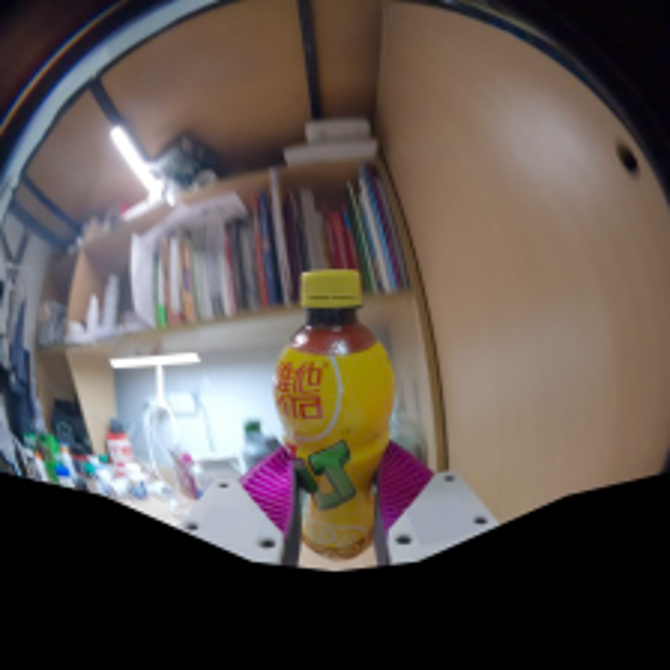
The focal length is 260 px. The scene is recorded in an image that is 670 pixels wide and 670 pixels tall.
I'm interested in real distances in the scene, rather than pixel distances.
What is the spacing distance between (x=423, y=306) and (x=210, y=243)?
494 millimetres

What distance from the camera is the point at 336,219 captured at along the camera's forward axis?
54.9 centimetres

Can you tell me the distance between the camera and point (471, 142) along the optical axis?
206 mm

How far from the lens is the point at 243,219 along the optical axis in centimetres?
55.2

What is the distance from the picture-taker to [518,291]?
20.3 cm

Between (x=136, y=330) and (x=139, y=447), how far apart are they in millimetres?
584

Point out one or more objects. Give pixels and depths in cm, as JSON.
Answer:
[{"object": "bookshelf", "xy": [255, 255], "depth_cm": 53.6}, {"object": "counter", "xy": [163, 509], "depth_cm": 44.4}, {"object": "yellow-capped bottle", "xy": [333, 405], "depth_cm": 8.8}, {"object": "shelf", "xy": [210, 324], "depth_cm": 46.1}]

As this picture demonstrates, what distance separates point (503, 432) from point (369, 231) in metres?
0.441

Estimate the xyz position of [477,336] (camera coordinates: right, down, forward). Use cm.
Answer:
(17.7, 0.4, 29.6)

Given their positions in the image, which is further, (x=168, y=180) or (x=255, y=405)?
(x=255, y=405)

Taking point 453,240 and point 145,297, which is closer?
point 453,240

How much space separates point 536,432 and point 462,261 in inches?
9.05

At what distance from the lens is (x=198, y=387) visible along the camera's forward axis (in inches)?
31.28

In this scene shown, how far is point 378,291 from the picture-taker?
0.495 metres

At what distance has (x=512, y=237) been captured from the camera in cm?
19.5

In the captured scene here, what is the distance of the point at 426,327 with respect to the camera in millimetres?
445

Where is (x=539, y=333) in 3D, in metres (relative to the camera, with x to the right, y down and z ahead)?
(0.180, 0.000, 0.179)

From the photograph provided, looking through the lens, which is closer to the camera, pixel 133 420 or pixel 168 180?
pixel 168 180
